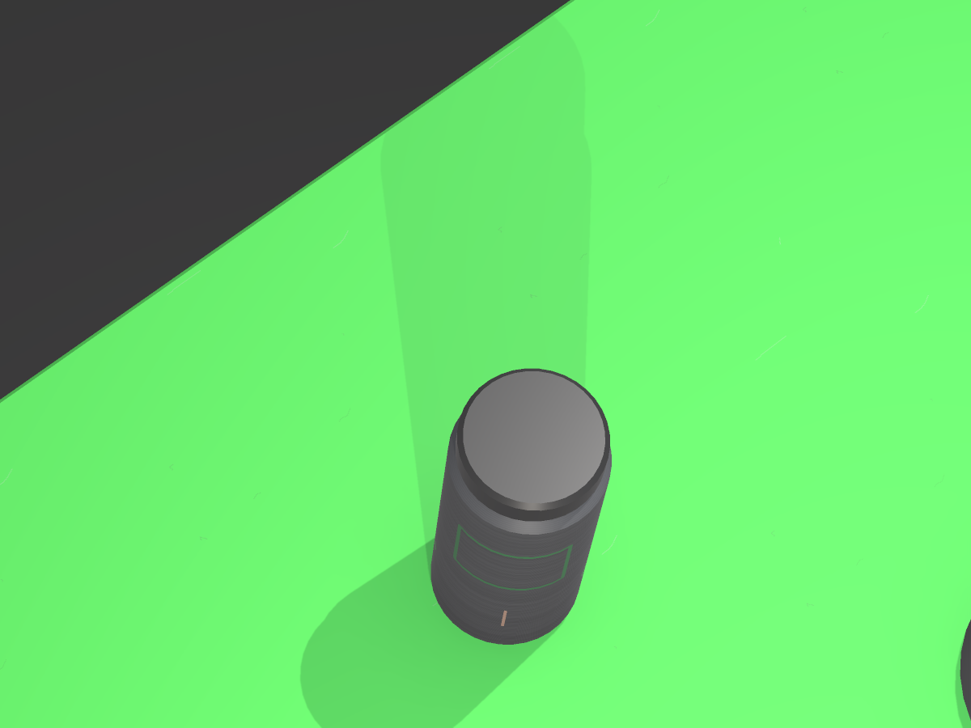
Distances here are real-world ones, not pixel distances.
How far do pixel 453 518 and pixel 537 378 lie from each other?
0.217ft

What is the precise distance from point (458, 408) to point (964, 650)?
0.226 m

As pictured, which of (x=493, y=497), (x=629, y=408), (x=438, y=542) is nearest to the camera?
(x=493, y=497)

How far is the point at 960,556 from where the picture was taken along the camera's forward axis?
4.315ft

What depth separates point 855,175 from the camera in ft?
4.533

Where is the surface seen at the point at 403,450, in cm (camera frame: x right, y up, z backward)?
(-3.3, -3.5, -131.8)

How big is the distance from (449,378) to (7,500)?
186mm

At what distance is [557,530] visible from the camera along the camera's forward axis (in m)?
1.168

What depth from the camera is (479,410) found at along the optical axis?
116.3cm

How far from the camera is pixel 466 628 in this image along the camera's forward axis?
50.31 inches

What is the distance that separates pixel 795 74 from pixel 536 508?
32.6 centimetres

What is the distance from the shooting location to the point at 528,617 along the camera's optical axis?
4.113 feet

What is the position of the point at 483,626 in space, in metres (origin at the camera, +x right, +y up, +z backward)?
(-0.001, -0.103, -1.266)

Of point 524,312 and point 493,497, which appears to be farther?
point 524,312

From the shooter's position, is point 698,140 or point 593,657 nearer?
point 593,657

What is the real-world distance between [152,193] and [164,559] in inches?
43.99

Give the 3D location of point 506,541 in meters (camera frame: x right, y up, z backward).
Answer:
(0.007, -0.065, -1.177)

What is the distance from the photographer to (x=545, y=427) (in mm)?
1162

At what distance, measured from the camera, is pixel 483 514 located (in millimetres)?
1168

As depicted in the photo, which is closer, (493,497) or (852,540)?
(493,497)

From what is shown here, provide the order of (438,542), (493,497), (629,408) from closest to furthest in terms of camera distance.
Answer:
(493,497) < (438,542) < (629,408)

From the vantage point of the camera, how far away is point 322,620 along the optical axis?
1.287 meters

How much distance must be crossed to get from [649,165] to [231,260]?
7.18 inches
